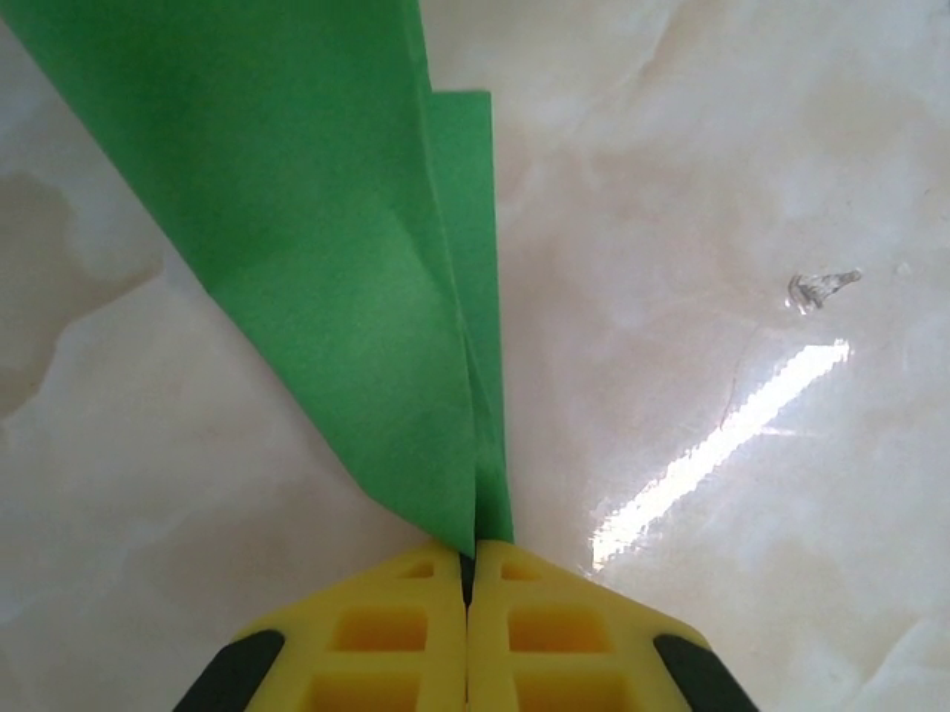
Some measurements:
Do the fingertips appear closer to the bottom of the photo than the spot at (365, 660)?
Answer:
no
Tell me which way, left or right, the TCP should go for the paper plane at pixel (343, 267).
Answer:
left
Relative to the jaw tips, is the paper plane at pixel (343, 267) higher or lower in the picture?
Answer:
higher
